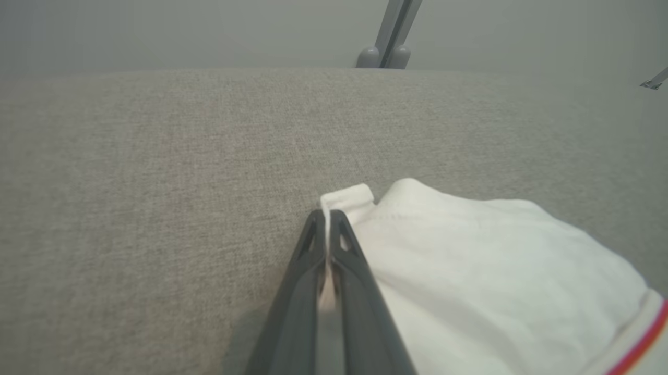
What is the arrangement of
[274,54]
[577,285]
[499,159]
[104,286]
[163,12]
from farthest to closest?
[274,54] > [163,12] > [499,159] > [577,285] > [104,286]

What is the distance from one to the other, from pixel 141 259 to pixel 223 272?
0.027 metres

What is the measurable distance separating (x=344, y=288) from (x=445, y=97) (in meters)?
0.184

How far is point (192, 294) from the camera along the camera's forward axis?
0.265 ft

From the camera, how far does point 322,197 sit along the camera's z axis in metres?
0.112

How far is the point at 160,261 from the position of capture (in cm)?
8.4

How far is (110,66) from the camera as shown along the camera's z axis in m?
0.359

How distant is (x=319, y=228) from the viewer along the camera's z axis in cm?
9.2

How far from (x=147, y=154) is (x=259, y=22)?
365 millimetres

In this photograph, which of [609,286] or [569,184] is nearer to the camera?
[609,286]

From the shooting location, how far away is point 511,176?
0.495ft

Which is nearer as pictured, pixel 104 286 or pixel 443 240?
pixel 104 286

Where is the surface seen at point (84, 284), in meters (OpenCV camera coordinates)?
(-0.077, 0.026, 0.076)

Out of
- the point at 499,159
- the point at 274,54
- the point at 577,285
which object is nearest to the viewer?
the point at 577,285

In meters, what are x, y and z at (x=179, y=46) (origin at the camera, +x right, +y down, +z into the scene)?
(-0.229, -0.229, 0.370)

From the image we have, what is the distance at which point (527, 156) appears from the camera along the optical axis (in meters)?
0.169

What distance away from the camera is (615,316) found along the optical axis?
0.098 meters

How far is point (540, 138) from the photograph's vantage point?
0.619ft

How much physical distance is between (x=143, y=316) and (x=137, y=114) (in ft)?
0.329

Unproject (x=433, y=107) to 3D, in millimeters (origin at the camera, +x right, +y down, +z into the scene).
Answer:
(72, -67, 183)

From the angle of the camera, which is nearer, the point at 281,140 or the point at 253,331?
the point at 253,331

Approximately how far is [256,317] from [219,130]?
0.090m

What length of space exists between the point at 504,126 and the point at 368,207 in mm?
146
